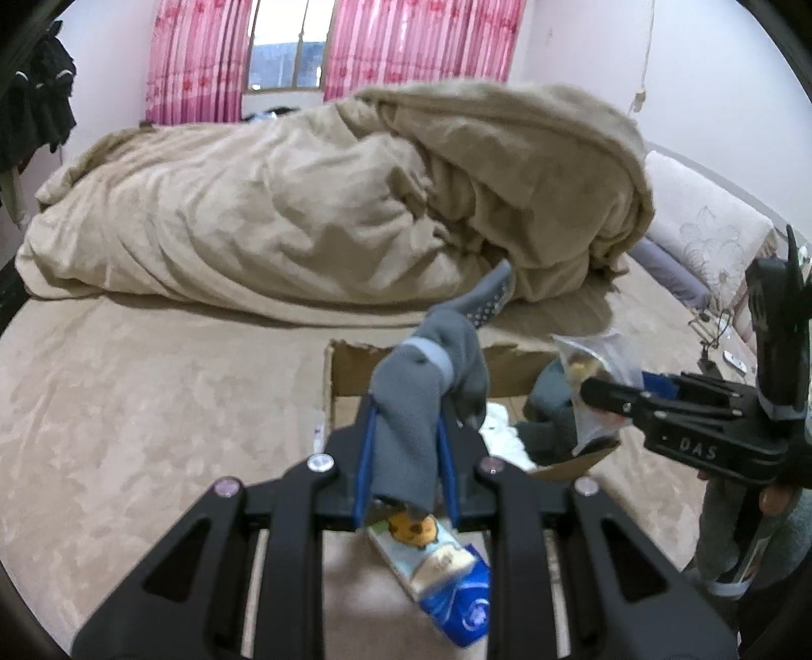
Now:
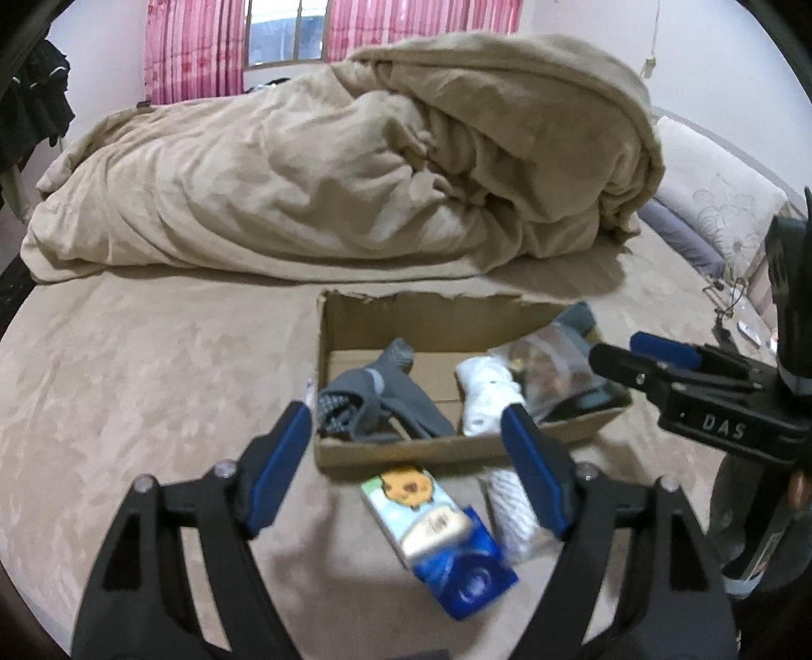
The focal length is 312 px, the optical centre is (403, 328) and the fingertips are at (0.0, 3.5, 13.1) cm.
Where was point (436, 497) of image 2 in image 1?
[440, 537]
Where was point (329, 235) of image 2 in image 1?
[331, 280]
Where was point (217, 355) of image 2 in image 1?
[221, 395]
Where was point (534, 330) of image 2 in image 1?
[528, 376]
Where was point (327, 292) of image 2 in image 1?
[334, 342]
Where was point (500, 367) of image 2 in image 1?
[498, 414]
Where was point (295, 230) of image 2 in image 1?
[297, 273]
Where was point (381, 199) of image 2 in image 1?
[384, 247]
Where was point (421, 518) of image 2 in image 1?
[427, 556]
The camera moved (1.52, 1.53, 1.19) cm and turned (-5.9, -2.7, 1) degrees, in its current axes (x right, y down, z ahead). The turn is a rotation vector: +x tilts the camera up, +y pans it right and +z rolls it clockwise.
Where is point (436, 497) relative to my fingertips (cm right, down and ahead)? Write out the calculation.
Same point in image 1: (440, 537)
Lens distortion: too large to triangulate
Depth ≈ 17.4 cm
Right of the camera ≈ 2.0 cm
Down from the camera ≈ 10.6 cm
Offset = (right, down, depth) − fingertips = (2.0, 10.6, 17.4) − (0.0, 3.5, 13.1) = (2.0, 7.1, 4.3) cm
If I closed now, would that point be between the fingertips? no
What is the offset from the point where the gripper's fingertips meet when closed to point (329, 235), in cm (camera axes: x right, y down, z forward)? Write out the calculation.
Same point in image 1: (331, 280)
Lens distortion: too large to triangulate
Depth ≈ 33.4 cm
Right of the camera ≈ -8.3 cm
Down from the camera ≈ -10.5 cm
Offset = (right, down, depth) − fingertips = (-8.3, -10.5, 33.4) − (0.0, 3.5, 13.1) = (-8.3, -14.0, 20.3) cm
If I closed now, would that point be between the fingertips? no
